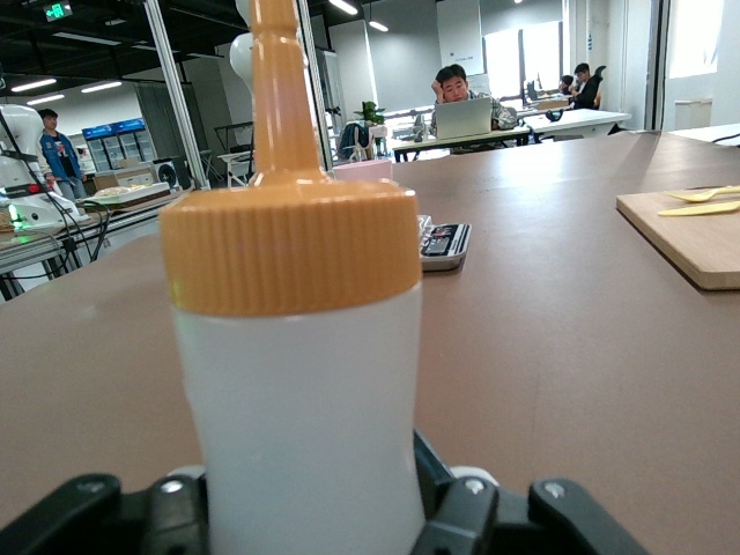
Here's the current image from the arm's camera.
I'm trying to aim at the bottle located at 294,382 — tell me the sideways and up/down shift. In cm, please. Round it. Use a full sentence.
To face the bottle head-on, the hand should translate 0cm left and 5cm up.
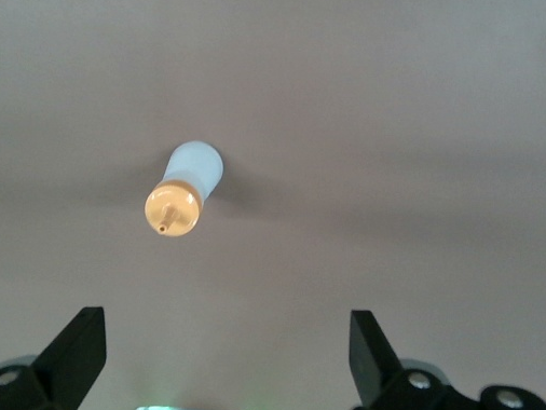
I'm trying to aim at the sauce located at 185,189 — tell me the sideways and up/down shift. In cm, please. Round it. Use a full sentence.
To face the sauce located at 185,189 head-on, the hand should translate 6cm left and 1cm up.
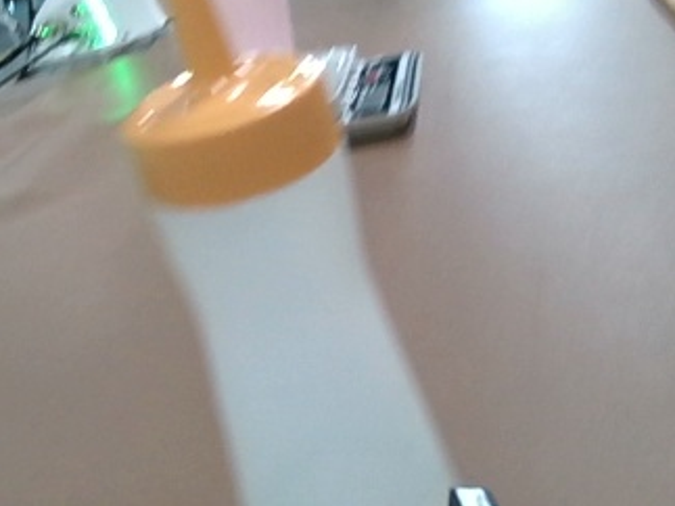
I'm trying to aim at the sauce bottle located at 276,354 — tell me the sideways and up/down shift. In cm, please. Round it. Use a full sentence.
To face the sauce bottle head-on, the hand should translate 1cm right and 2cm up.
